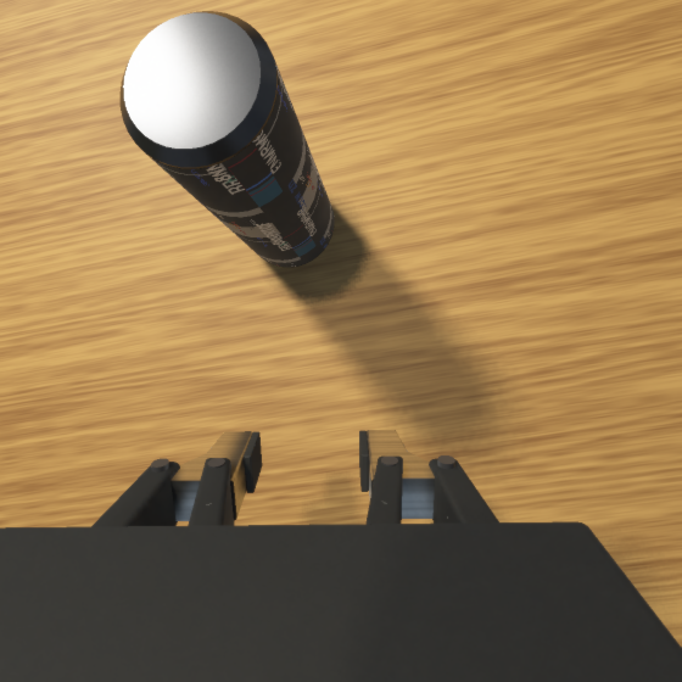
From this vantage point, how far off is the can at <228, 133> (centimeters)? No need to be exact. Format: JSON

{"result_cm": 14}

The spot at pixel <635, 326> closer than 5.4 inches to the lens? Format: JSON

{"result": false}

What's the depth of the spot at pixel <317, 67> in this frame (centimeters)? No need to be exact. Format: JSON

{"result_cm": 28}

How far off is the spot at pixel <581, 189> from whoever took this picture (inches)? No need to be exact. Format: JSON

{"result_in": 10}

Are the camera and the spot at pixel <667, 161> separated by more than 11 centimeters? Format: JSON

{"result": true}

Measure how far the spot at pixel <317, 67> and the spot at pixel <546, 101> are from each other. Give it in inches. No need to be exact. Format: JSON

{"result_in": 5}

